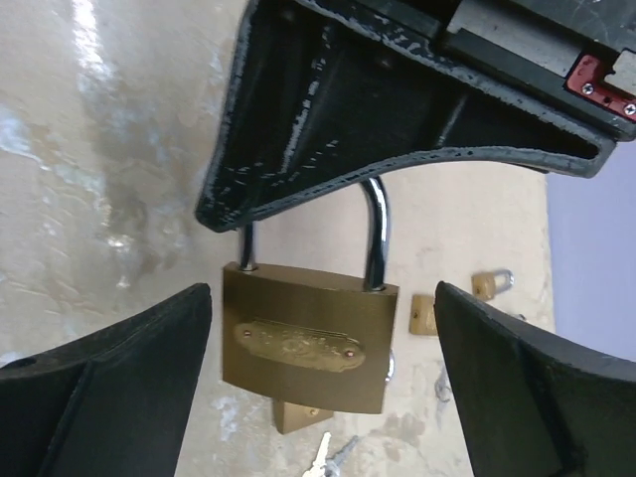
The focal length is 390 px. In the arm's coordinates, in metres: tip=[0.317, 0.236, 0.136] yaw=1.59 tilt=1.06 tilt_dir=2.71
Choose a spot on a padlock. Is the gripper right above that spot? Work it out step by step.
Padlock: at (308, 333)
Spot straight below the gripper: (322, 291)
Gap right in the image ≈ -0.008 m
Gap up in the image ≈ -0.015 m
Image right, in the arm's axes = (cos(yaw), sin(yaw)) = (cos(1.59), sin(1.59)) = (-0.019, 1.000)
Image up, in the arm's axes = (-sin(yaw), cos(yaw)) = (-1.000, -0.019)
Move = gap right × image right + gap up × image up = -0.008 × (-0.019, 1.000) + (-0.015) × (-1.000, -0.019) = (0.015, -0.008) m
Goal = tip + move = (0.317, 0.236) + (0.015, -0.008) = (0.332, 0.228) m
Length of the move = √(0.015² + (-0.008)²) = 0.017 m
Lined up (within 0.02 m)? 0.017 < 0.02, so yes
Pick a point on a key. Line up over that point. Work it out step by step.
Key: at (319, 462)
Spot straight below the gripper: (322, 291)
Gap right in the image ≈ 0.092 m
Gap up in the image ≈ -0.148 m
Image right, in the arm's axes = (cos(yaw), sin(yaw)) = (cos(1.59), sin(1.59)) = (-0.019, 1.000)
Image up, in the arm's axes = (-sin(yaw), cos(yaw)) = (-1.000, -0.019)
Move = gap right × image right + gap up × image up = 0.092 × (-0.019, 1.000) + (-0.148) × (-1.000, -0.019) = (0.146, 0.095) m
Goal = tip + move = (0.317, 0.236) + (0.146, 0.095) = (0.463, 0.331) m
Length of the move = √(0.146² + 0.095²) = 0.174 m
Already lined up (within 0.02 m)? 0.174 ≥ 0.02, so no
